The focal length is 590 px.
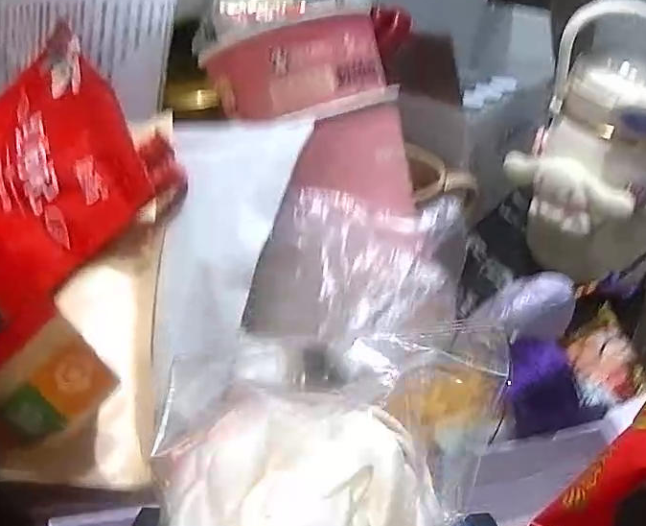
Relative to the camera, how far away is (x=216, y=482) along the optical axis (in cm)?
10.2

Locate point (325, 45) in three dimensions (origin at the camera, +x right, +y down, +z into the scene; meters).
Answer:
(0.001, -0.095, 0.245)

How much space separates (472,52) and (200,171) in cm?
35.8

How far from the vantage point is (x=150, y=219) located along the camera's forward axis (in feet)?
0.822

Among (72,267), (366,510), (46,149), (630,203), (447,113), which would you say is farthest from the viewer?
(447,113)

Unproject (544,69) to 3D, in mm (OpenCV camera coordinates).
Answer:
(203, -185, 500)

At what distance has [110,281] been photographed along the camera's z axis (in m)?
0.236

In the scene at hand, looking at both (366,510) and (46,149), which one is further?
(46,149)

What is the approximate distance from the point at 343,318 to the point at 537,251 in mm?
255

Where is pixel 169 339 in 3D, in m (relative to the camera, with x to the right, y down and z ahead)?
(-0.060, 0.029, 0.223)

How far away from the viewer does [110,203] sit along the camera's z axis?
0.242m

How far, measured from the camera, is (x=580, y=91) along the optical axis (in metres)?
0.327

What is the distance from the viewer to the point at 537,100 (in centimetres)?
47.2

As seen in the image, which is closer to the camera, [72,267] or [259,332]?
[259,332]

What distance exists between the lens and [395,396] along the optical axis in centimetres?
12.9

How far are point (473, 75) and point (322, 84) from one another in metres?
0.314

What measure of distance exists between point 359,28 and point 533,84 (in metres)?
0.270

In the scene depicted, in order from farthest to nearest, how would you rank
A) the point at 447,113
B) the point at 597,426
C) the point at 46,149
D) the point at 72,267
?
1. the point at 447,113
2. the point at 46,149
3. the point at 72,267
4. the point at 597,426

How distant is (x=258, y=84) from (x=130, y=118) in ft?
0.304

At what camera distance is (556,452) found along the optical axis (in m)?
0.208

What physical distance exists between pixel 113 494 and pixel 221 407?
0.313ft

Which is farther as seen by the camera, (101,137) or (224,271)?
(101,137)

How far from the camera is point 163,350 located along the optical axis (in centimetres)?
22.3
